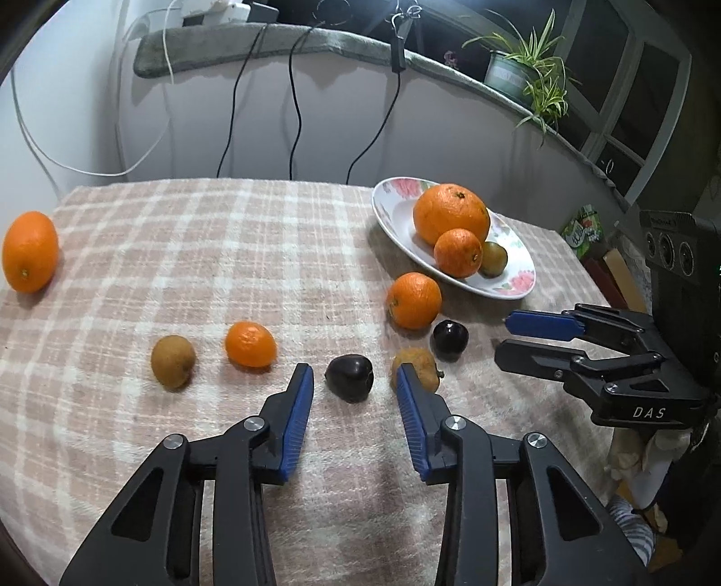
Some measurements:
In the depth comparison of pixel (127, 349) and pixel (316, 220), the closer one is pixel (127, 349).
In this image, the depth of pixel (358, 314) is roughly 187 millimeters.
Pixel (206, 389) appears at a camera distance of 125 millimeters.
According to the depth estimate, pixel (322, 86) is 336 millimeters from the camera.
